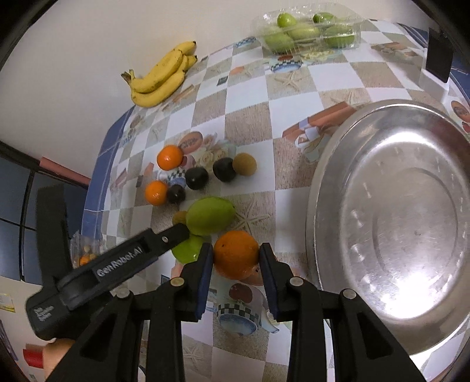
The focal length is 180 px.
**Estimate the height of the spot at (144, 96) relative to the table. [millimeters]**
37 mm

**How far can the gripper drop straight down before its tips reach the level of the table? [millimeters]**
49 mm

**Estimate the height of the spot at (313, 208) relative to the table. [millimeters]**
32 mm

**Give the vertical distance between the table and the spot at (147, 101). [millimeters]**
24 mm

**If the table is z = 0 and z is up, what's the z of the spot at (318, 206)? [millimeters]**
30 mm

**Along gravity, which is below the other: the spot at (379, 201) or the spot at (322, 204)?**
the spot at (379, 201)

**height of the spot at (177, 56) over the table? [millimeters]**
61 mm

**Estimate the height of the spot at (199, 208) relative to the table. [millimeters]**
31 mm

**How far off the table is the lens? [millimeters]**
167 mm

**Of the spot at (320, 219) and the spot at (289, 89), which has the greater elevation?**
the spot at (320, 219)

